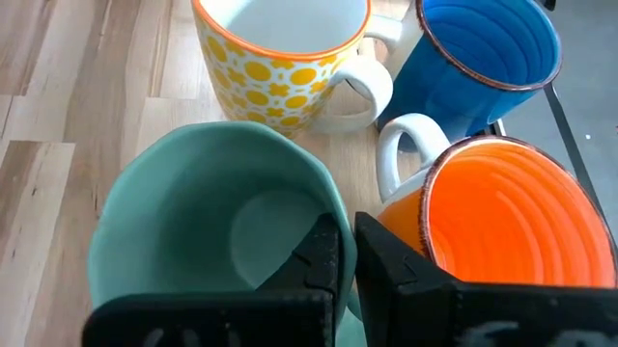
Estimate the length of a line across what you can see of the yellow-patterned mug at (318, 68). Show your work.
True size ≈ 8.7 cm
Opposite edges: (208, 68), (383, 68)
Size in the image = 383 − 208 = 175 px
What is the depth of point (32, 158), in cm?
23.3
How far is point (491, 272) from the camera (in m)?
0.173
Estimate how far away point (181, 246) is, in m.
0.127
